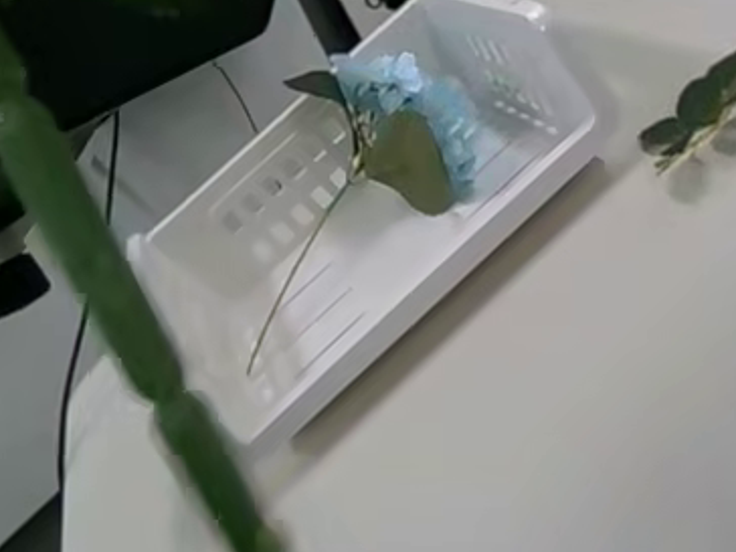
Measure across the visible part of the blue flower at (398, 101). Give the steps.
Real size: about 15.5 cm
Opposite edges: (336, 57), (477, 156)
Size in the image = sqrt((477 - 336)^2 + (156 - 57)^2) = 172 px
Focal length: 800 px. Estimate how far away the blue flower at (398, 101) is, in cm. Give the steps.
Distance from the camera = focal length * real size / size in the image = 800 * 15.5 / 172 = 72.1 cm
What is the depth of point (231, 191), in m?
0.725
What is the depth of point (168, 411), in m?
0.088
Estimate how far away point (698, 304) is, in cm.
43.2
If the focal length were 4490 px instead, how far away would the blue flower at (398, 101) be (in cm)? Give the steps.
Distance from the camera = focal length * real size / size in the image = 4490 * 15.5 / 172 = 404.6 cm
